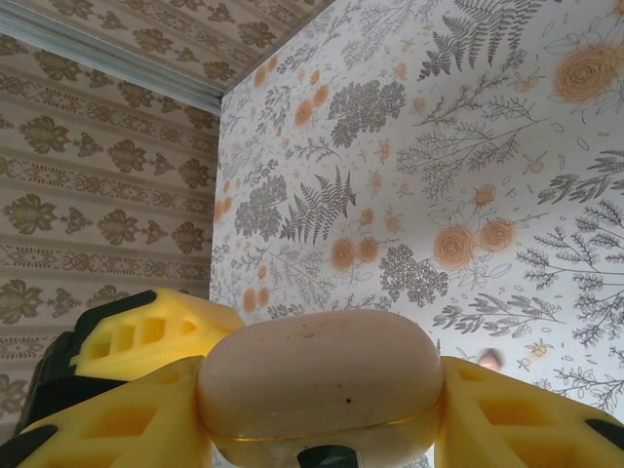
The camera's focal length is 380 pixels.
Q: Say whether point [18, 352] sits closer to the lens than point [78, 447] does.
A: No.
Q: depth from camera for point [575, 161]
[centimeters]
A: 29
Q: How do point [109, 322] and point [314, 421] compare, which is closer to the camera?
A: point [314, 421]
Q: Work out whether point [65, 175] or point [550, 262] is the more distant one.
A: point [65, 175]
Q: I want to know how far point [575, 161] is from point [314, 421]. [centimeters]
A: 31
